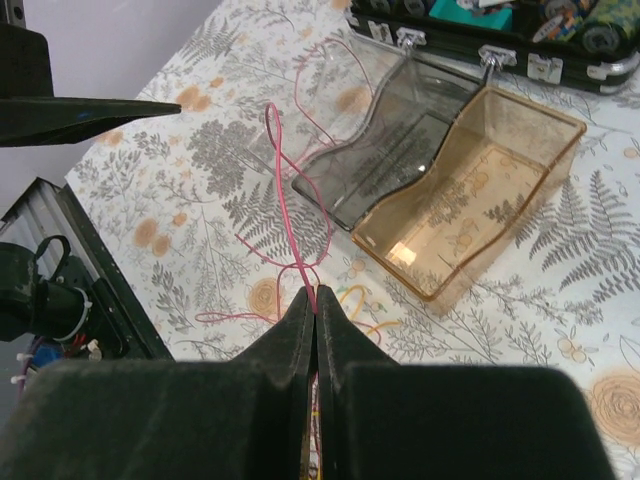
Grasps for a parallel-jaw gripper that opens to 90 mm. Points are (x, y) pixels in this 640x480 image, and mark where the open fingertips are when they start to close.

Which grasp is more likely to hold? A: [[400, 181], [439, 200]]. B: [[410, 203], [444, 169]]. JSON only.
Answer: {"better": "A", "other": "too_narrow"}

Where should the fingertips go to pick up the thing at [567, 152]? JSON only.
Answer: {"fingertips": [[415, 168], [451, 192]]}

